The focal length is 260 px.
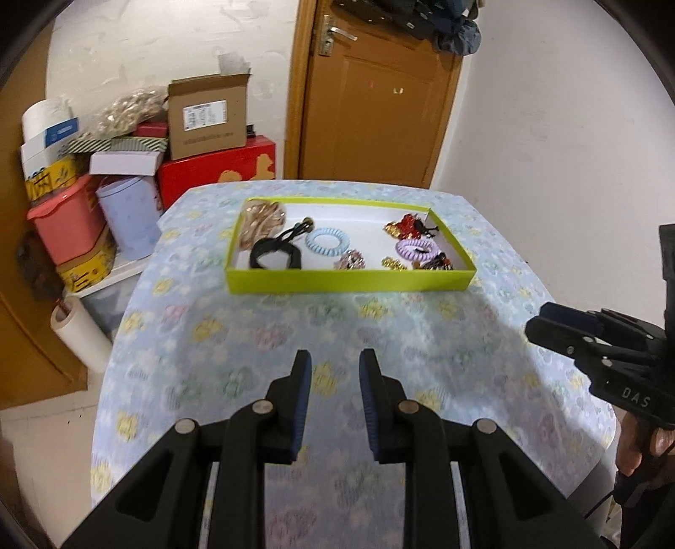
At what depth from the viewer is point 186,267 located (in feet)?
0.876

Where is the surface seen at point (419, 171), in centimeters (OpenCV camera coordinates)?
(49.3, -68.3, 132.7)

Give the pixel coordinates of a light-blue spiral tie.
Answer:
(327, 241)

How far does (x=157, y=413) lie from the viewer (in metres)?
0.151

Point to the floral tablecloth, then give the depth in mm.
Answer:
(337, 338), 228 mm

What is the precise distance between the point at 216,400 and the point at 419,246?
304 millimetres

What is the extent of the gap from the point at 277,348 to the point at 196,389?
0.078 m

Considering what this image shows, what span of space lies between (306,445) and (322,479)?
0.028 metres

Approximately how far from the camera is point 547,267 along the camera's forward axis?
94.0 centimetres

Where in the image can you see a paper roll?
(80, 333)

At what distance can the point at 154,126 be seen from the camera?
1.550 feet

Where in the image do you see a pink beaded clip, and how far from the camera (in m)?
(352, 260), 0.302 m

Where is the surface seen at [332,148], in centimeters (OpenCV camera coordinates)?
(-0.8, -59.9, 98.5)

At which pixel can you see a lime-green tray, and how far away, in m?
(346, 281), 0.255 m

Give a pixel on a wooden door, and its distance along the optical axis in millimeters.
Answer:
[371, 97], 875 millimeters

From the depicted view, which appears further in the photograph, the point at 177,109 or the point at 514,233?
the point at 514,233

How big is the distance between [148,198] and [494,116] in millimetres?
1558

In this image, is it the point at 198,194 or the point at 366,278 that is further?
the point at 198,194

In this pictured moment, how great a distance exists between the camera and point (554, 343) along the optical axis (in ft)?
0.393

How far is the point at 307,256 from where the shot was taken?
30.0cm

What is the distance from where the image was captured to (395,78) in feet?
2.752

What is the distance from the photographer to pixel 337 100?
0.826 meters

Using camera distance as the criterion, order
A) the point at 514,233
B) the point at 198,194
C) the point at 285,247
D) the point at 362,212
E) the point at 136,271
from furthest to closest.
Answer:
the point at 514,233
the point at 136,271
the point at 198,194
the point at 362,212
the point at 285,247
